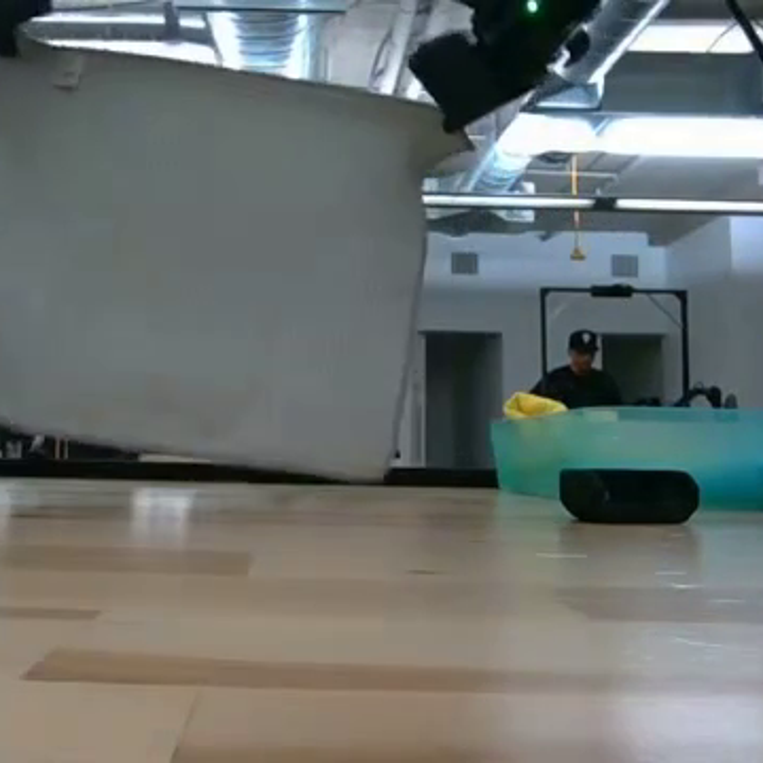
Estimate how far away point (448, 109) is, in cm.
49.4
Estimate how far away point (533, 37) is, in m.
0.494
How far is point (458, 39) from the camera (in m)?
0.495
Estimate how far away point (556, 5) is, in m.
0.471
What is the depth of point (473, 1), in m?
0.508
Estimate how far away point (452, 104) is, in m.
0.489
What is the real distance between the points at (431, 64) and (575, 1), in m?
0.101
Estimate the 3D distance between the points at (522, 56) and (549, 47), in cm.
1.9
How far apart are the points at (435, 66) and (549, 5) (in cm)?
8.5
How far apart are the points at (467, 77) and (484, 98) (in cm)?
1.9
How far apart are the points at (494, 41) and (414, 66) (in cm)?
7.0
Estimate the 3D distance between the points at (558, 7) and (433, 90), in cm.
9.6
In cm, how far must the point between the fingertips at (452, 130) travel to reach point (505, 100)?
7.5
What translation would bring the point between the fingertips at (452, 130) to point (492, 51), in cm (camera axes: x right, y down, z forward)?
0.6, -2.3, -9.6
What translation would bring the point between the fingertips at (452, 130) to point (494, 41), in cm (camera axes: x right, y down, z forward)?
0.8, -3.1, -9.7
